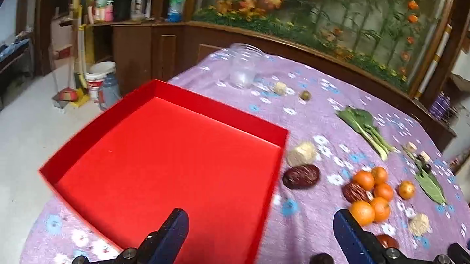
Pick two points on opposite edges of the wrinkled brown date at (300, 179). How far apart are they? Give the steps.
True size ≈ 2.9 cm
Endpoints: (299, 165), (302, 188)
Apparent size = sqrt((302 - 299)^2 + (188 - 165)^2) = 23 px
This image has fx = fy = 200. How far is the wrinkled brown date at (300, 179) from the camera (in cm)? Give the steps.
Distance = focal length * true size / apparent size = 200 * 2.9 / 23 = 25.2 cm
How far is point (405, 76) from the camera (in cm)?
118.8
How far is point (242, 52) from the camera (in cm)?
38.2
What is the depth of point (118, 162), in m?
0.193
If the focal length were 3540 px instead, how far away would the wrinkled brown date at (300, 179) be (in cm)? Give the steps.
Distance = focal length * true size / apparent size = 3540 * 2.9 / 23 = 446.3 cm
